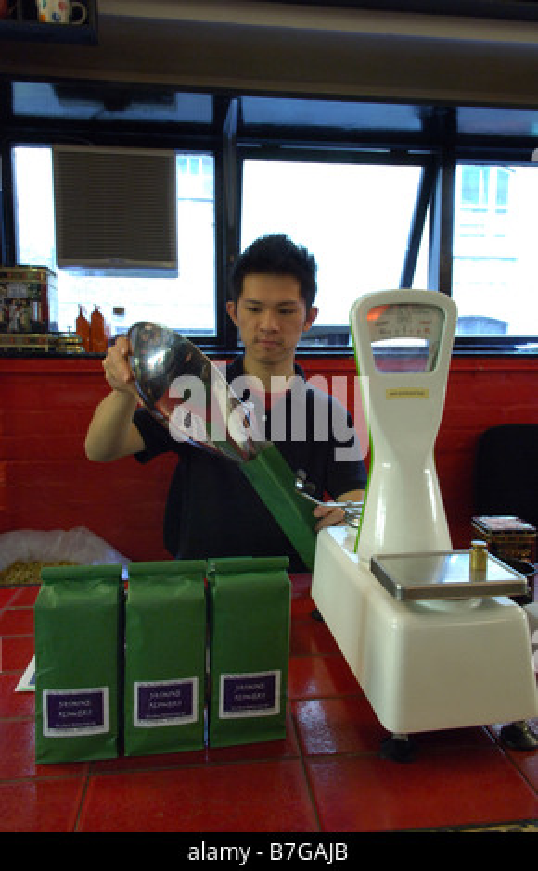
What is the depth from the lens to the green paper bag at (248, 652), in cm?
60.2
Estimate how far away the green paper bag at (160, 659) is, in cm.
58.1
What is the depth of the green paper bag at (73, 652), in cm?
57.1
